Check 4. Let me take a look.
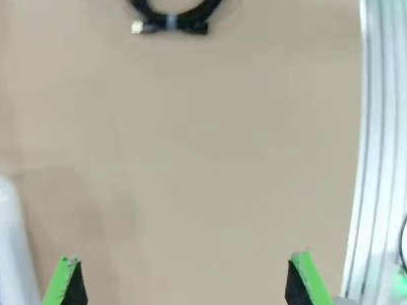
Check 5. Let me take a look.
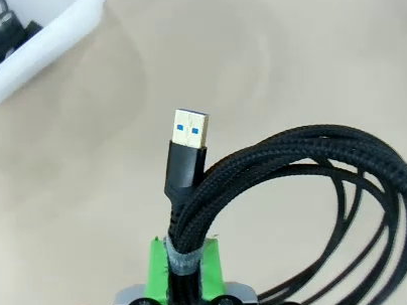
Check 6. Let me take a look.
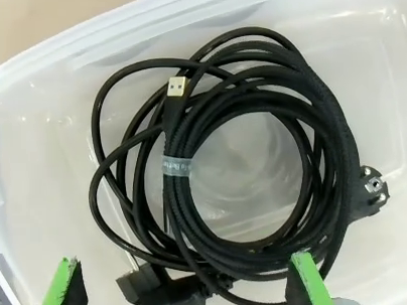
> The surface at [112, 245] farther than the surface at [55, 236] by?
1.7 inches
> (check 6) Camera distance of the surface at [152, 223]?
9.8 inches
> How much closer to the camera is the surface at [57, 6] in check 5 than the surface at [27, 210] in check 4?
3.5 inches
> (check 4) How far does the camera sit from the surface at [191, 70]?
17.9 inches
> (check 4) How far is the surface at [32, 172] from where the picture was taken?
17.1 inches
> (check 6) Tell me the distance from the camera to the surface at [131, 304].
10.5 inches
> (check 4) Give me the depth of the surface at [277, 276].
16.4 inches
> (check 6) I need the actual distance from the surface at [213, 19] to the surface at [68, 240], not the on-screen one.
7.2 inches
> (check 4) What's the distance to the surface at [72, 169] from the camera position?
17.1 inches
